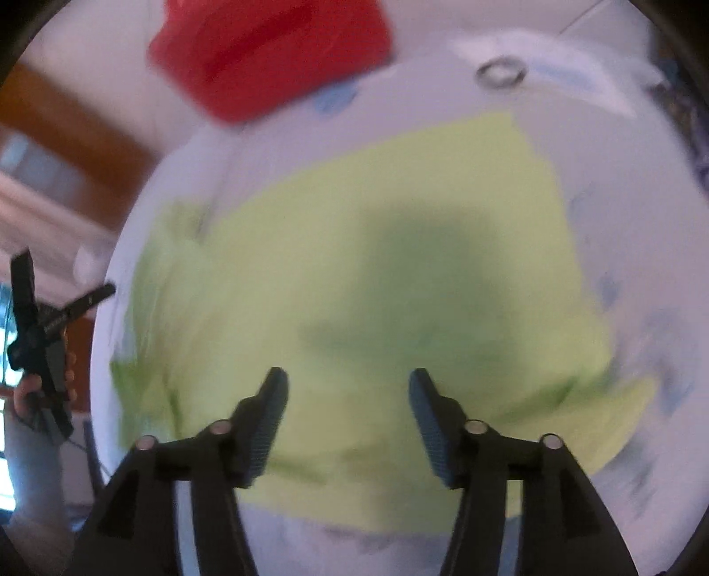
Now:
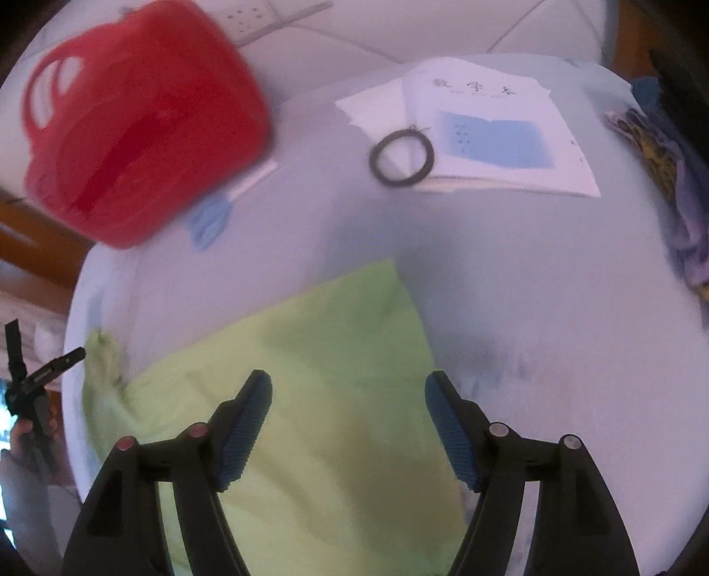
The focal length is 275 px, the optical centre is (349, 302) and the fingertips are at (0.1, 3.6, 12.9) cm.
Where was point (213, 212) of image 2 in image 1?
[339, 94]
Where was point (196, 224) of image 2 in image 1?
[319, 102]
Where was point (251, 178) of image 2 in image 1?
[375, 75]
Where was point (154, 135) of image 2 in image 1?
[298, 23]
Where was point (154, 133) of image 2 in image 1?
[299, 21]
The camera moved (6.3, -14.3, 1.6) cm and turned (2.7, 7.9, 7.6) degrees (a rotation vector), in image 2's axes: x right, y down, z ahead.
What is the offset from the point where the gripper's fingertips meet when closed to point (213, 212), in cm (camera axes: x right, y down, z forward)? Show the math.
In image 1: (339, 94)
Lens distortion: too large to triangulate
Depth ≈ 25.7 cm
Right of the camera ≈ -14.6 cm
Down from the camera ≈ -9.6 cm
Offset = (right, down, depth) - fingertips = (-14.6, -9.6, 25.7) - (0.1, 3.6, 12.9) = (-14.7, -13.2, 12.8) cm
Between the fingers? no
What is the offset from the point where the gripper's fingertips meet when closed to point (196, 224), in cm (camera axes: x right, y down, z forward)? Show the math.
In image 1: (319, 102)
Lens distortion: too large to triangulate
Depth ≈ 26.3 cm
Right of the camera ≈ -17.1 cm
Down from the camera ≈ -8.7 cm
Offset = (right, down, depth) - fingertips = (-17.1, -8.7, 26.3) - (0.1, 3.6, 12.9) = (-17.2, -12.3, 13.4) cm
Between the fingers? no
